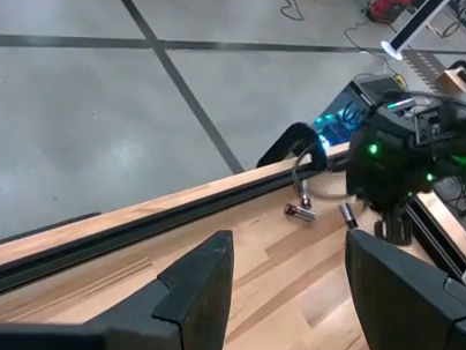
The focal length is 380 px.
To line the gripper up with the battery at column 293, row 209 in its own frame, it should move 1.4 in right and 6.6 in down.
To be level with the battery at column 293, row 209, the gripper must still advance 16.1 in.
